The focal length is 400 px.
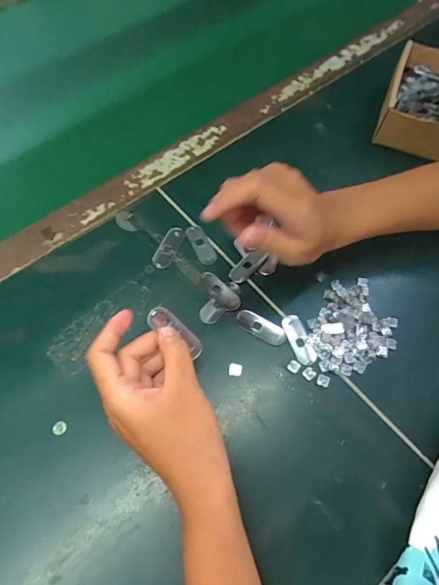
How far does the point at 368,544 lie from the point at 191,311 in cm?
23.8

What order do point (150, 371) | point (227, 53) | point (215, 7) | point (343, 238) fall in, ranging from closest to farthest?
point (150, 371) < point (343, 238) < point (215, 7) < point (227, 53)

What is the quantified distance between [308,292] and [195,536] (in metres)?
0.238

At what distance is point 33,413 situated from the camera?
34.2 centimetres

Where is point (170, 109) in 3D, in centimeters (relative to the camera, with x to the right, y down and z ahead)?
(-7.3, -27.6, 60.1)

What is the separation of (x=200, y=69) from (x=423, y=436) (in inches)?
43.54

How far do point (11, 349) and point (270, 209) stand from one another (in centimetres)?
26.3

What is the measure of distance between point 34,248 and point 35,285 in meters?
0.049

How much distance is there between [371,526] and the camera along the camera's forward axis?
1.019 ft

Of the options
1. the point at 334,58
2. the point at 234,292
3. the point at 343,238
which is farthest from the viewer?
the point at 334,58

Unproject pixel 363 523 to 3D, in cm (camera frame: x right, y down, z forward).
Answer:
(11.2, 18.0, 31.1)

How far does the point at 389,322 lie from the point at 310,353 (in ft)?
0.278

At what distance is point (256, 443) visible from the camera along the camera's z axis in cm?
33.5

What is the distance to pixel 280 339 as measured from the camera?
0.371 m

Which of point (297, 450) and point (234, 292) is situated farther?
point (234, 292)

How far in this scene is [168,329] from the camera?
0.303 metres

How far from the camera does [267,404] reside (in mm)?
348

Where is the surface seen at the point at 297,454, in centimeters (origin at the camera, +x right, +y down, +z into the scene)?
(6.5, 13.4, 33.2)

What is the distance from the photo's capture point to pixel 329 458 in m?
0.330

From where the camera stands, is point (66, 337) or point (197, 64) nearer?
point (66, 337)

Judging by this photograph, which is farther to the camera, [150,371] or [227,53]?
[227,53]

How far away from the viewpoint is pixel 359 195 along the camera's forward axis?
0.344 metres

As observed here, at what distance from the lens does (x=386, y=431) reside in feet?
1.105
